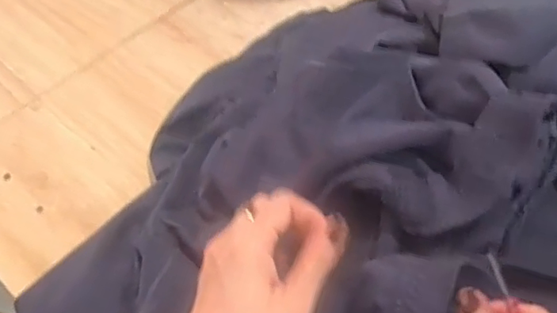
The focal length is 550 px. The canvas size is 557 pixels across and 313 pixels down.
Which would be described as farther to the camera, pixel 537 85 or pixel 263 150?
pixel 263 150

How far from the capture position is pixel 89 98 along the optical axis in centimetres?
72.4

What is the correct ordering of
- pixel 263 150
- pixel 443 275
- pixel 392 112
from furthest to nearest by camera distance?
pixel 263 150 → pixel 392 112 → pixel 443 275

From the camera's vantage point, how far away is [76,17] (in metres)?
0.817

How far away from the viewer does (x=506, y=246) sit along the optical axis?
0.389 meters

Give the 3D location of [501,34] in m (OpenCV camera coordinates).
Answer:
(0.179, -0.098, 0.428)

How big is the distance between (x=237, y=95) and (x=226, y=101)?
1.4cm

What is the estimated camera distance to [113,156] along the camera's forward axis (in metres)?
0.672

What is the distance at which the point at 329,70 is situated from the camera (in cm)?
50.5

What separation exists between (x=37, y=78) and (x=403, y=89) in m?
0.516

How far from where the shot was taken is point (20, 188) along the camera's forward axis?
25.17 inches

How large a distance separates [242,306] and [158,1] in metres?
0.611

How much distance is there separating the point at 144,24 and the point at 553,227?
0.610 meters

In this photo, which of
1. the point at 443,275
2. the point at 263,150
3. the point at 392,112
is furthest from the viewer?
the point at 263,150

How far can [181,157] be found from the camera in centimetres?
63.1

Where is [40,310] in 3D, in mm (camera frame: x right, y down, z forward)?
(-224, 142, 552)

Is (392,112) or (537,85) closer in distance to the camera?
(537,85)

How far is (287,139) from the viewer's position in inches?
20.89

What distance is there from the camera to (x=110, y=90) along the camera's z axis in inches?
28.84

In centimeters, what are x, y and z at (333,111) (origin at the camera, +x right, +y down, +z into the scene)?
(4.9, -4.1, 48.4)

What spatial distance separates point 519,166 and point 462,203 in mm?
47

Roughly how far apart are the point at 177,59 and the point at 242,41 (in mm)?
95
